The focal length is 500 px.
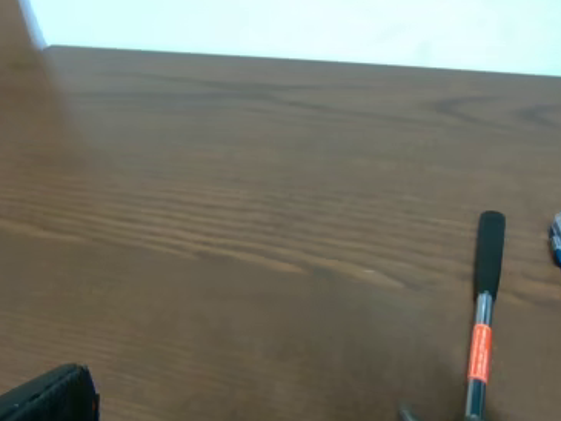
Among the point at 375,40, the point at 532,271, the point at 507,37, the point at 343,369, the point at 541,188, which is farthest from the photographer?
the point at 375,40

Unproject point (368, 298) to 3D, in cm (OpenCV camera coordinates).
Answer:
(5.3, 5.3, 29.4)

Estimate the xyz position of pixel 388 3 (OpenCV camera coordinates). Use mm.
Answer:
(119, -228, 543)

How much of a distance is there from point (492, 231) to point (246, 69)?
381mm

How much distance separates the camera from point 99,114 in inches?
21.31

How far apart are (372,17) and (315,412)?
0.46 m

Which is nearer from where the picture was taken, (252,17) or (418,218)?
(418,218)

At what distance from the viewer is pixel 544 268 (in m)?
0.30

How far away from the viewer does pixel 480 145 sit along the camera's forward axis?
42.1cm

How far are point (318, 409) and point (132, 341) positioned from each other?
11.4 cm

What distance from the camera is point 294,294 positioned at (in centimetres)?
30.5

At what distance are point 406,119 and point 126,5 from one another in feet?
1.33

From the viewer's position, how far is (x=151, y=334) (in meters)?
0.29

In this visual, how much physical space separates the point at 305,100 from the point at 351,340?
0.31 m

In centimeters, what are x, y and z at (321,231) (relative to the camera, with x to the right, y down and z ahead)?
(3.0, 1.5, 35.0)

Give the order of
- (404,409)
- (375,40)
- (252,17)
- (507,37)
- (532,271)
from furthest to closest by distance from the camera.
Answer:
(252,17) → (375,40) → (507,37) → (532,271) → (404,409)

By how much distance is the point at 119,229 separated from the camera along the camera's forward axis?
1.235ft

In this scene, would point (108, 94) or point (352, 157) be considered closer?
point (352, 157)

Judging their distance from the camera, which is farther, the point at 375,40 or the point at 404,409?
the point at 375,40

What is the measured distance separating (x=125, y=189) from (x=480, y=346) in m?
0.30

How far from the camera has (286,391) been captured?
0.25 metres

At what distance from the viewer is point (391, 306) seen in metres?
0.29

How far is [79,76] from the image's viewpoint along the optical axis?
0.64m
